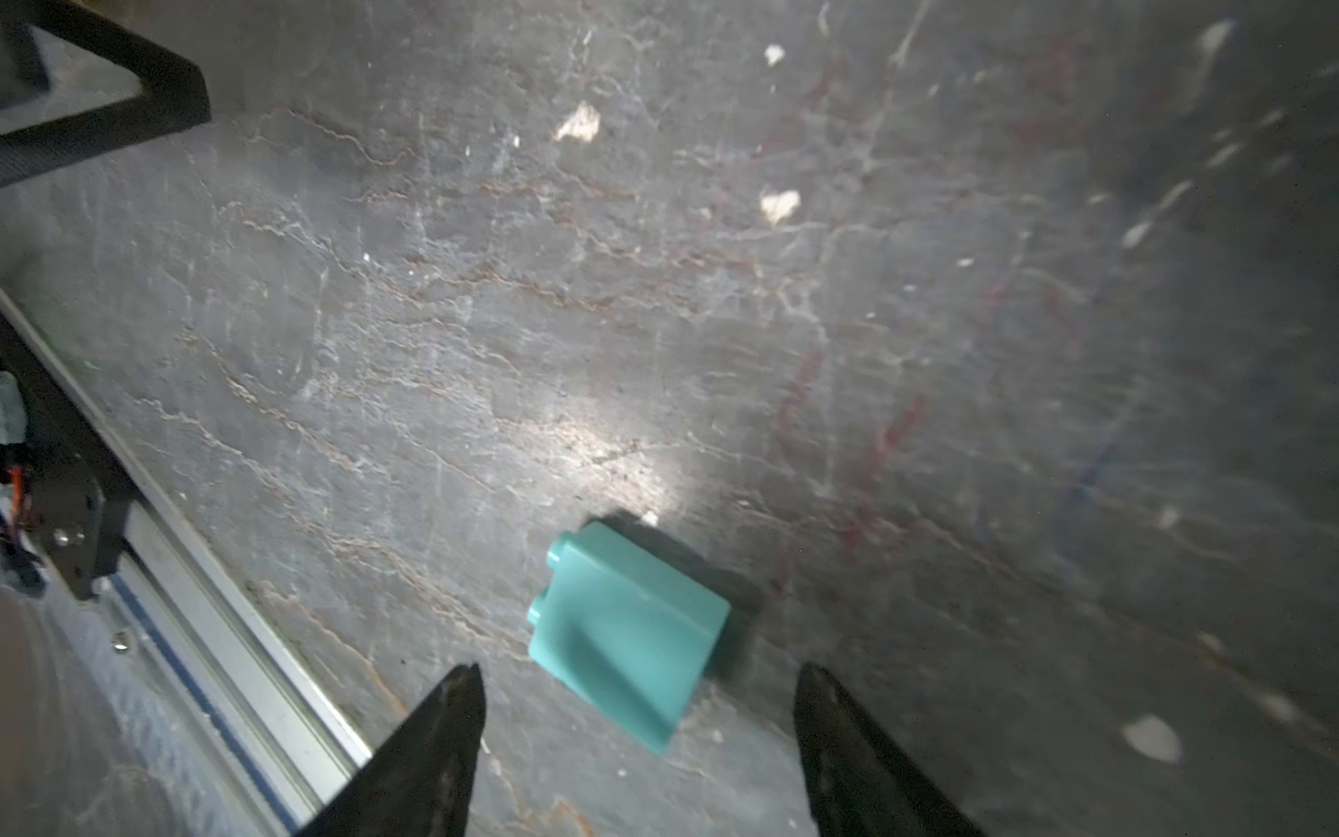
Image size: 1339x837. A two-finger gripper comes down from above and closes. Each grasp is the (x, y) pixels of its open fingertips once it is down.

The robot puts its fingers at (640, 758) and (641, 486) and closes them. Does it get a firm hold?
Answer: Yes

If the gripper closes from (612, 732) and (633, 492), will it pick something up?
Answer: Yes

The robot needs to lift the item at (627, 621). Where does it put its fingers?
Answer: [[586, 707], [663, 511]]

